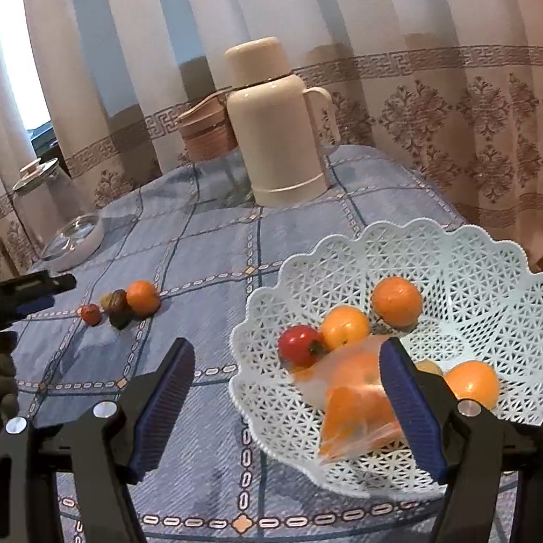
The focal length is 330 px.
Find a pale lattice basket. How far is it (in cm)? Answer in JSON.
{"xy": [476, 262], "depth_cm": 22.8}
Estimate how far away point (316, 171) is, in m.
0.48
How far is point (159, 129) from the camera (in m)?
0.58
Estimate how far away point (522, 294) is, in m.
0.19
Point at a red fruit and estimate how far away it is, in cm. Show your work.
Pixel: (300, 345)
Opposite edges: (285, 361), (316, 329)
Apparent size = sqrt((316 - 285)^2 + (361 - 329)^2) = 45 px
Actual size ≈ 3.1 cm
Distance from the camera = focal length * actual size / apparent size = 330 * 3.1 / 45 = 22.7 cm
